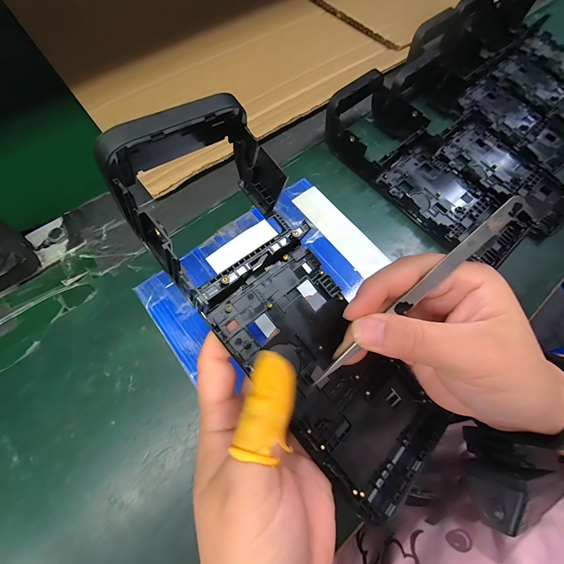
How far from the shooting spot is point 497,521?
0.145 meters

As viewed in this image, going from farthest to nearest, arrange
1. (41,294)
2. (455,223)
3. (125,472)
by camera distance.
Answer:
(455,223)
(41,294)
(125,472)

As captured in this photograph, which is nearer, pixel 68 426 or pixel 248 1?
pixel 68 426

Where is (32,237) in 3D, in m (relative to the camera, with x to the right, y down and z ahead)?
(-0.220, -0.039, 0.240)

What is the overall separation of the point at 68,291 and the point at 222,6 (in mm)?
461

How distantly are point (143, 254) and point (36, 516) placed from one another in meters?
0.190

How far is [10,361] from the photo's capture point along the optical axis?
20.7cm

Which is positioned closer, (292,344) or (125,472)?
(292,344)

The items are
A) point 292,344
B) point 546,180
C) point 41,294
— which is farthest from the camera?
point 546,180

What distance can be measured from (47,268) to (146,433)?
163 millimetres

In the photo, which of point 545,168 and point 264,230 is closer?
point 264,230

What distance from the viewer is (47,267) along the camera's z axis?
0.234m

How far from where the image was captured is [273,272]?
0.160m

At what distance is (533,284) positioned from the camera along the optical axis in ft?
0.840

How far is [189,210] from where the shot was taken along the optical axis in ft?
0.857

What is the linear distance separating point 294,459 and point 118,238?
0.750 feet

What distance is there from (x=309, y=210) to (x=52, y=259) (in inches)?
9.04

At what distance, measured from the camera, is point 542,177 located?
287 millimetres

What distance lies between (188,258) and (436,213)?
0.775 ft

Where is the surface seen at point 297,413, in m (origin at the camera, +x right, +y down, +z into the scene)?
(0.008, 0.068, 0.141)

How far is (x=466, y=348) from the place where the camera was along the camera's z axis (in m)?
0.115

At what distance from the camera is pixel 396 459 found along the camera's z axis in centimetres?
15.4

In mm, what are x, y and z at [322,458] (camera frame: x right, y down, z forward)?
(20, 90, 140)
